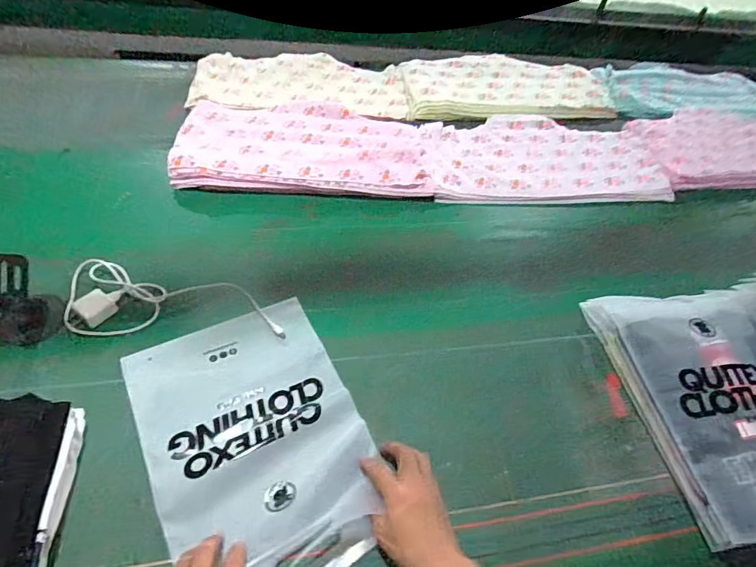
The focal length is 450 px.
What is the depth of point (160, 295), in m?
0.633
